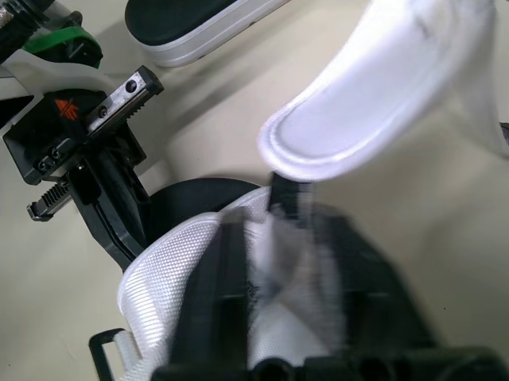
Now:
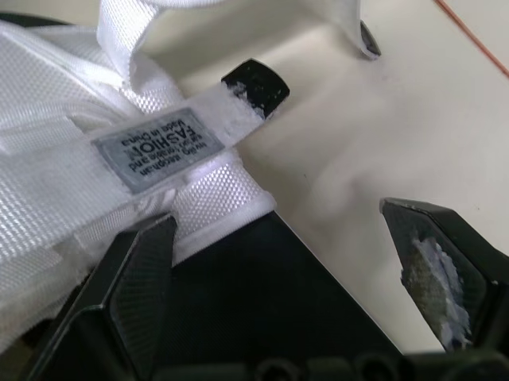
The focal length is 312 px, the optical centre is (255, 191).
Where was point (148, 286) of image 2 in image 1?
on the gripper
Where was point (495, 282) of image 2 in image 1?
on the gripper
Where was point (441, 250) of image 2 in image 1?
on the gripper
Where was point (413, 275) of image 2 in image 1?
on the gripper
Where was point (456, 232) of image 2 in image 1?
on the gripper
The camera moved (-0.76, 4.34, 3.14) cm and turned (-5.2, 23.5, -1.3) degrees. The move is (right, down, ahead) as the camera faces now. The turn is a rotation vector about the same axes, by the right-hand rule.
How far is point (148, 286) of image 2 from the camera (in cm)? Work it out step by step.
Same point in image 1: it moves with the camera, so can't triangulate
Depth by eye ≈ 7.5 cm
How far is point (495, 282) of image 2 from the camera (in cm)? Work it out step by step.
Same point in image 1: it moves with the camera, so can't triangulate
Depth by eye ≈ 5.7 cm
